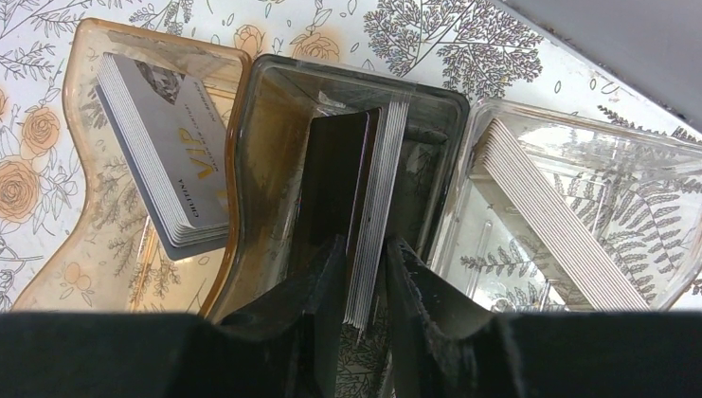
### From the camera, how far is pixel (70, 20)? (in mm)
248 mm.

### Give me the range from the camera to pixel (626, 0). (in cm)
17.8 cm.

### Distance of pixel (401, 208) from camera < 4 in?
No.

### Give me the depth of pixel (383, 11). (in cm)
20.6 cm.

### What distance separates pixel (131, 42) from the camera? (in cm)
16.4 cm.

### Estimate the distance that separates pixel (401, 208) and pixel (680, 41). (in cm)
14.5 cm.

